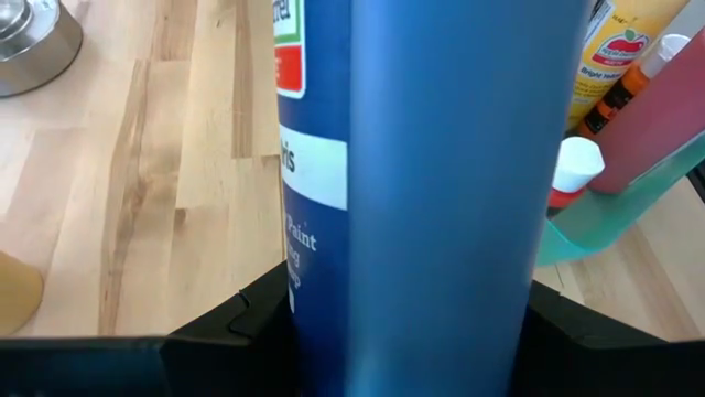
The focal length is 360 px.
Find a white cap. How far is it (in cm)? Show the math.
Location: (581, 163)
Edge pixels: (574, 192), (586, 139)
Size in the image = sqrt((586 - 574)**2 + (192 - 139)**2) = 54 px
True size ~ 3.1 cm
Distance from the camera = focal length * true size / size in the image = 360 * 3.1 / 54 = 20.7 cm
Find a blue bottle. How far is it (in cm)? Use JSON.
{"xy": [424, 84], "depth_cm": 4.4}
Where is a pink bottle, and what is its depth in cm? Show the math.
Location: (659, 122)
Edge pixels: (635, 97), (683, 145)
Size in the image = sqrt((683 - 635)**2 + (145 - 97)**2) = 68 px
True size ~ 4.6 cm
Distance from the camera = focal length * true size / size in the image = 360 * 4.6 / 68 = 24.4 cm
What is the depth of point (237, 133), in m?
0.325
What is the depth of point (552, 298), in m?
0.073
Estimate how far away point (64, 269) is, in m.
0.265
